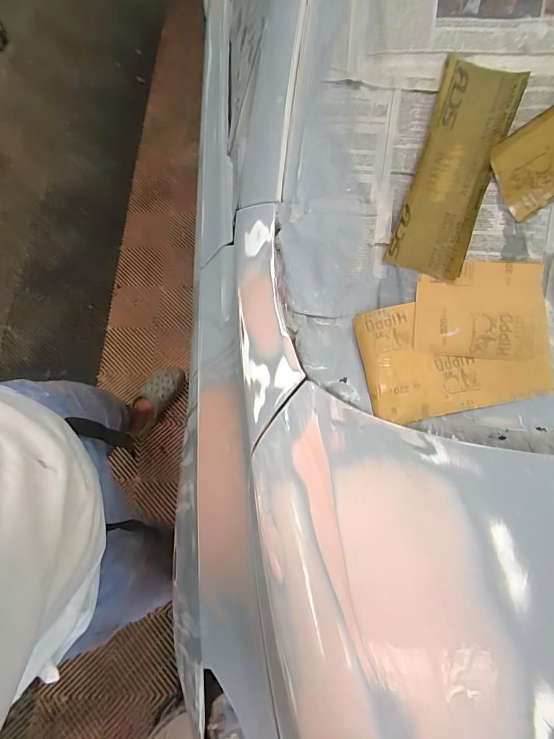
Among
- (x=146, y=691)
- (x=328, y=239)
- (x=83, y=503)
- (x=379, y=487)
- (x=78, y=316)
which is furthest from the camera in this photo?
(x=78, y=316)

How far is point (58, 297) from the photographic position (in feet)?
5.326

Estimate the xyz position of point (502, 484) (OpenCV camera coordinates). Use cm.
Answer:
(24.5, 12.5, 41.3)

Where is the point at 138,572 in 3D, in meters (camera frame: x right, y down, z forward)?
(-0.228, 0.336, 0.627)

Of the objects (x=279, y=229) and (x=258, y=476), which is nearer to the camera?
(x=258, y=476)

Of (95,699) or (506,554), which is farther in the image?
(95,699)

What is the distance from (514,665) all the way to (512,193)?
50.1 centimetres

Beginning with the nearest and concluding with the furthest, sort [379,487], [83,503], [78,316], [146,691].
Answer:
[83,503], [379,487], [146,691], [78,316]

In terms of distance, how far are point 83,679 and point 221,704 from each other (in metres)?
0.890

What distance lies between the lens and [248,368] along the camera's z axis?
0.467 m

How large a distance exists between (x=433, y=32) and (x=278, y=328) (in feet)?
1.199

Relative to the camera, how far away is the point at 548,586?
391 mm

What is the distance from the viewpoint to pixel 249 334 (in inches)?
18.51

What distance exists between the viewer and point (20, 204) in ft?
5.816

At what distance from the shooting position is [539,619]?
0.385 metres

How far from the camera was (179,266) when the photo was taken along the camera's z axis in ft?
5.449

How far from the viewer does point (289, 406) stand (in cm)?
43.8

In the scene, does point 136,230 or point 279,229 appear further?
point 136,230

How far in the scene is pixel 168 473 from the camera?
4.427ft

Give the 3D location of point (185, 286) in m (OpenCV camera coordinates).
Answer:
(-0.399, -0.360, 1.650)

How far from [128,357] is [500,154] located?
56.44 inches

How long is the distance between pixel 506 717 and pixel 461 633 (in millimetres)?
80

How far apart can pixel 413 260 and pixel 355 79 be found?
0.704 ft
